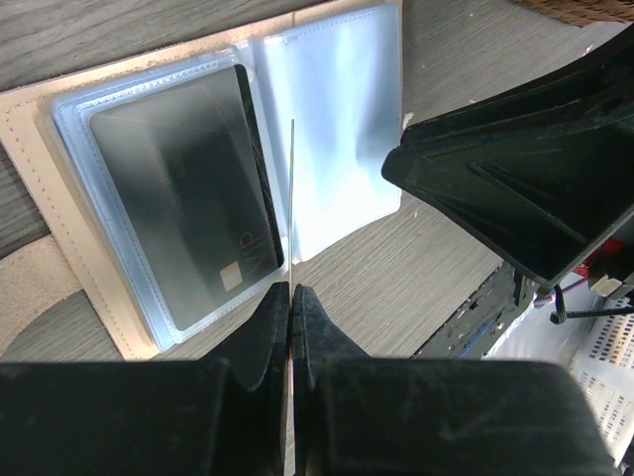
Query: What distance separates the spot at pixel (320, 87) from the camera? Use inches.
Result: 6.6 inches.
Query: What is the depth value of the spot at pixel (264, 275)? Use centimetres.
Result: 18.2 centimetres.
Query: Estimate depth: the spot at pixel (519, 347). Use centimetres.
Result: 54.1 centimetres.
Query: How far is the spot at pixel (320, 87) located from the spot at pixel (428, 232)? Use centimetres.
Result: 14.9 centimetres.
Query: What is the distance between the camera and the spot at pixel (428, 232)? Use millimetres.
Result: 286 millimetres.
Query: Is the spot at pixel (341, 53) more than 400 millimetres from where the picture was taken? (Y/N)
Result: N.
